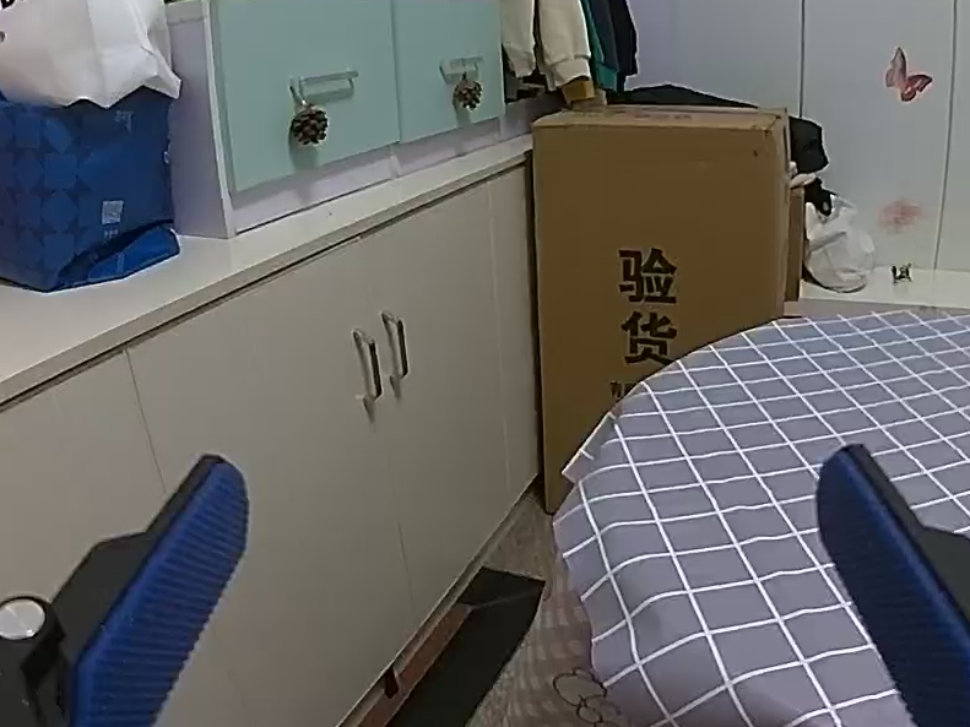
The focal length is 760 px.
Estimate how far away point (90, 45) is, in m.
0.67
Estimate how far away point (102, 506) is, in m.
0.58
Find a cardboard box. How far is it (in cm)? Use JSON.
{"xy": [661, 211], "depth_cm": 131.2}
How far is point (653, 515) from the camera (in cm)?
43.9
